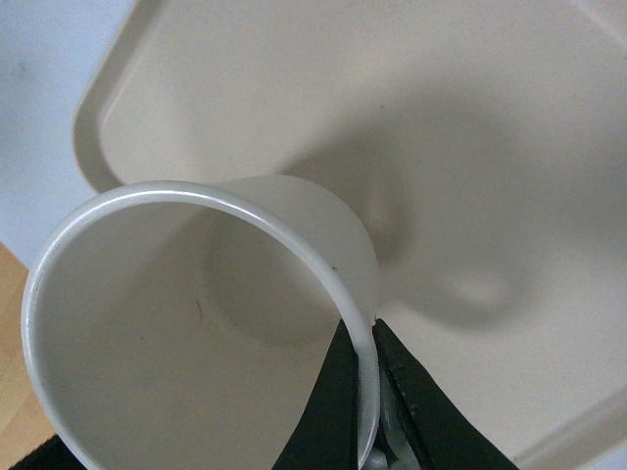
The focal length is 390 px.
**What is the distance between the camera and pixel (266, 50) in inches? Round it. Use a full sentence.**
From the look of it, pixel (266, 50) is 7 inches from the camera.

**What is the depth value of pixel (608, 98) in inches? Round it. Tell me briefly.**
Along the camera's viewing axis, pixel (608, 98) is 6 inches out.

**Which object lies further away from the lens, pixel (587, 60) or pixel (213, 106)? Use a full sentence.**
Between pixel (587, 60) and pixel (213, 106), the object deeper in the scene is pixel (213, 106).

